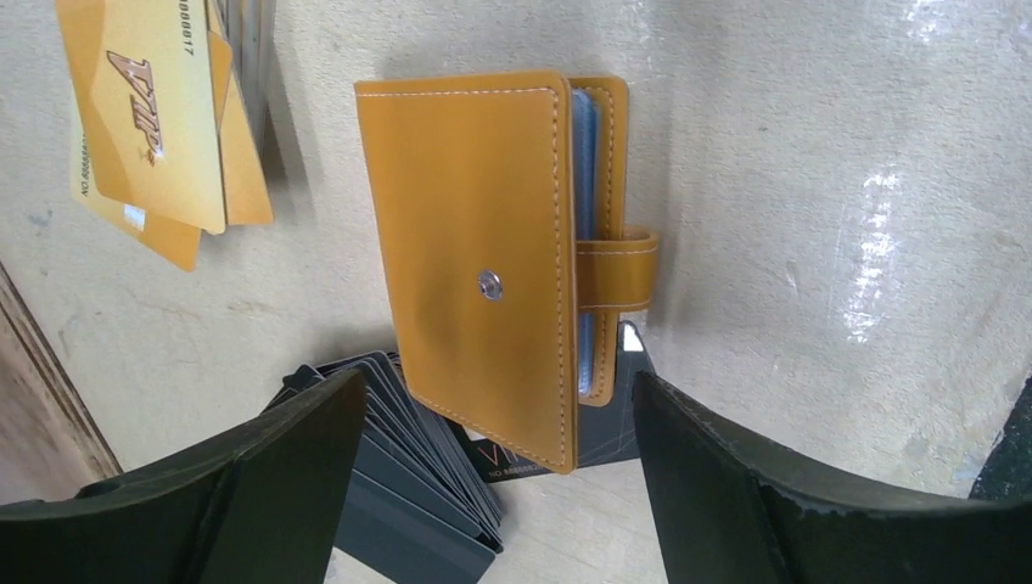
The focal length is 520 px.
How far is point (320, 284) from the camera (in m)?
0.20
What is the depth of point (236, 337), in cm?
22.5
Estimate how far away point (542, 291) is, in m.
0.12
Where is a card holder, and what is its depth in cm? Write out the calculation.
Location: (492, 274)
Opposite edges: (490, 74), (558, 471)
Size in the image = sqrt((558 - 490)^2 + (471 - 74)^2) = 403 px
Actual size: about 10.1 cm
Depth = focal length * actual size / size in the image = 520 * 10.1 / 403 = 13.0 cm
